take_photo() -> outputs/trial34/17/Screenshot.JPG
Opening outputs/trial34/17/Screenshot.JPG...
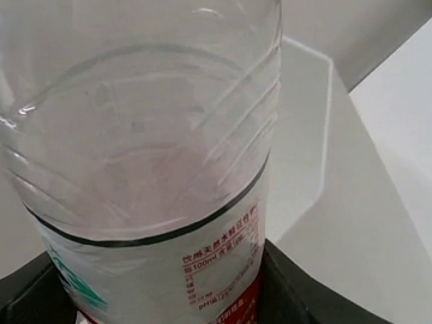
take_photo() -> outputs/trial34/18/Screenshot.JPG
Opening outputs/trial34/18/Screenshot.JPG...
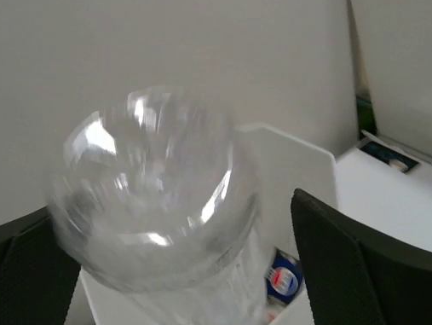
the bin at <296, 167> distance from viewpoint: 28.3 centimeters.
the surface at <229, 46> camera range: 48.7 centimeters.
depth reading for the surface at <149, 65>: 44.9 centimeters.
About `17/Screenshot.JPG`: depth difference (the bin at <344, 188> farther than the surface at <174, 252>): 17.3 centimeters.
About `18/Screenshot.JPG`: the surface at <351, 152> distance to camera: 64.8 centimeters.
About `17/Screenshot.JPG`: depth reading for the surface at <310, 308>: 8.9 centimeters.
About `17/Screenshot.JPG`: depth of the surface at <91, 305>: 10.9 centimeters.
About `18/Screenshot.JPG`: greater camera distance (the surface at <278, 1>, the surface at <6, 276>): The surface at <278, 1>.
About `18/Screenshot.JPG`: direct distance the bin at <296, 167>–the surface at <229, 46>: 27.2 centimeters.
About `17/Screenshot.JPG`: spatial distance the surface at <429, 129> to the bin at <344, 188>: 33.4 centimeters.
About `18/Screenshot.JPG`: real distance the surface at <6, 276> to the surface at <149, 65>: 40.0 centimeters.
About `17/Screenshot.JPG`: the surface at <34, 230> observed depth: 64.9 centimeters.
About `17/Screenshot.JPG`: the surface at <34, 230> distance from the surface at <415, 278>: 49.9 centimeters.
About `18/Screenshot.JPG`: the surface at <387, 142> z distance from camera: 63.7 centimeters.
